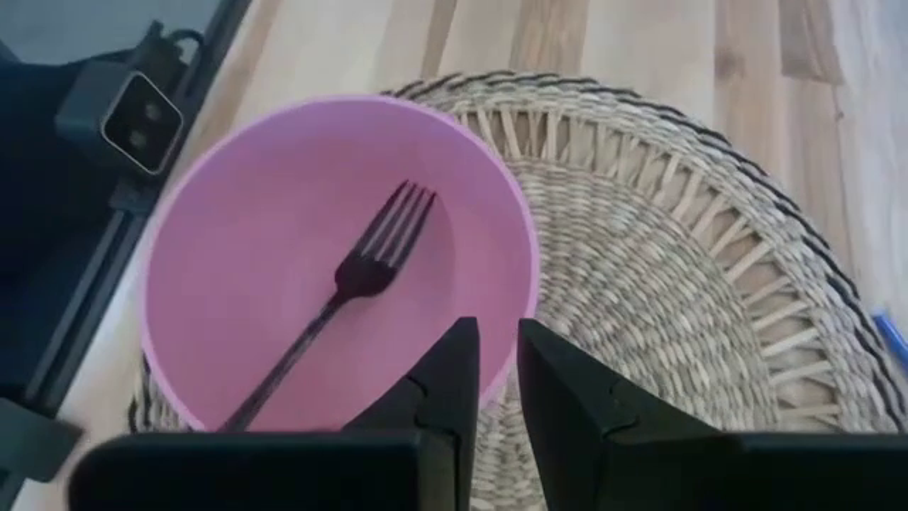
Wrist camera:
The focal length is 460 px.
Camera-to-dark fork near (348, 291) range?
222 millimetres
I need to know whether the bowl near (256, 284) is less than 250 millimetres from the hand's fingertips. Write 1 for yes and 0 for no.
1
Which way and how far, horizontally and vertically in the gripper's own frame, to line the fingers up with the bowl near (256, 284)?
left by 104 millimetres, down by 32 millimetres
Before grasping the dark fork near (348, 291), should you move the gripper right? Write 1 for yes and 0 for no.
0
